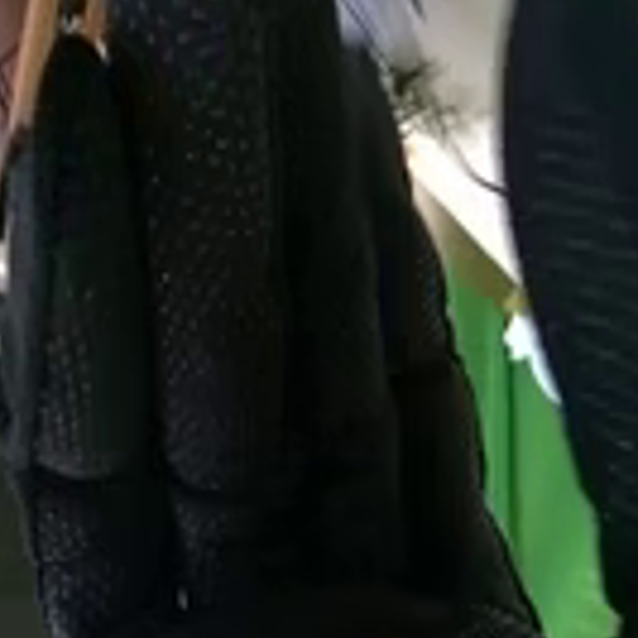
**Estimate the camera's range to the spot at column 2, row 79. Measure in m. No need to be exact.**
0.79m

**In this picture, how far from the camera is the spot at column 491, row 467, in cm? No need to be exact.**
139cm

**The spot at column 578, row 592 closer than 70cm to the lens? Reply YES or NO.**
NO

